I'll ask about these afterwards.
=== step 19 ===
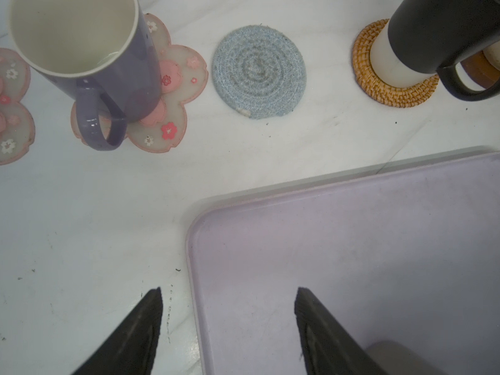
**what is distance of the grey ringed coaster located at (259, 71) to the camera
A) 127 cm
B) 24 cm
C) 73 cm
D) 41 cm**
B) 24 cm

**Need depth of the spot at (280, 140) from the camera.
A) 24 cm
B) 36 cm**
A) 24 cm

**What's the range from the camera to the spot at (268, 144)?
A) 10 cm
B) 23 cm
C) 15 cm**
B) 23 cm

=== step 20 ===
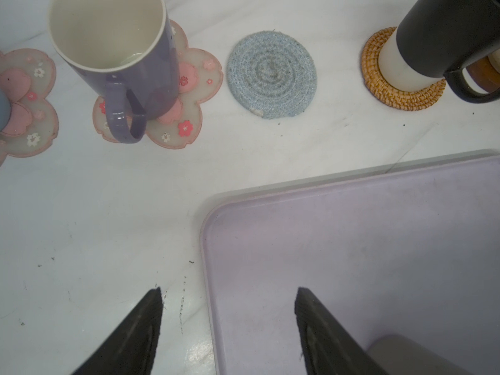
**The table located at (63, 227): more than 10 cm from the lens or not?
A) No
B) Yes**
B) Yes

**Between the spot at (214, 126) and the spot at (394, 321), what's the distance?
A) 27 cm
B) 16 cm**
A) 27 cm

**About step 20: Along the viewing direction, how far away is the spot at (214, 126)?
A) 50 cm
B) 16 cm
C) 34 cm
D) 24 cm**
D) 24 cm

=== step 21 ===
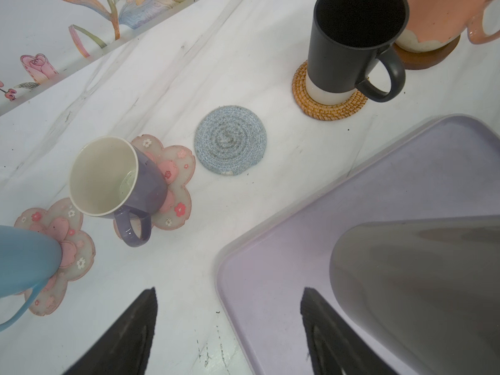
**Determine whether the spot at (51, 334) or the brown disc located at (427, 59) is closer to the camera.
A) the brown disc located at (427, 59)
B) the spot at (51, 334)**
B) the spot at (51, 334)

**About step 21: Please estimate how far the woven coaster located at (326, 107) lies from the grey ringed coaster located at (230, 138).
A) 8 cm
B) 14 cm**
B) 14 cm

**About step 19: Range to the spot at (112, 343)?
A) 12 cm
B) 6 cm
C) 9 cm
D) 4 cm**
B) 6 cm

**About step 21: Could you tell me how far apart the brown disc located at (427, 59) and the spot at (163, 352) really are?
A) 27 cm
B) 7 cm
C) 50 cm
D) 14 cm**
C) 50 cm

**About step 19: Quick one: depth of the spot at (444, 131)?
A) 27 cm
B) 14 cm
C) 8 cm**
A) 27 cm

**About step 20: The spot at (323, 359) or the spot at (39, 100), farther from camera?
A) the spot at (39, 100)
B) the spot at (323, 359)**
A) the spot at (39, 100)

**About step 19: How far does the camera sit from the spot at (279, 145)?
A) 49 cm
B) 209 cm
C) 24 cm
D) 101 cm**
C) 24 cm

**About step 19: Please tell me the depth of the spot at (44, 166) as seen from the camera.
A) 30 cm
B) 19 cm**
B) 19 cm

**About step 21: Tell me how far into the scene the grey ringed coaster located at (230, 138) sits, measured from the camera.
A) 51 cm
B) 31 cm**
B) 31 cm

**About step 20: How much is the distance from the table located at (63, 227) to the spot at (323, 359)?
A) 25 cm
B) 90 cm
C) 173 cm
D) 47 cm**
A) 25 cm

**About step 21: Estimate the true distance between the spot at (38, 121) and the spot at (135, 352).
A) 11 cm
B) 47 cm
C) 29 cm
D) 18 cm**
B) 47 cm

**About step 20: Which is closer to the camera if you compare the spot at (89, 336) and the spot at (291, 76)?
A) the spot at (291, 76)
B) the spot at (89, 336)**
B) the spot at (89, 336)

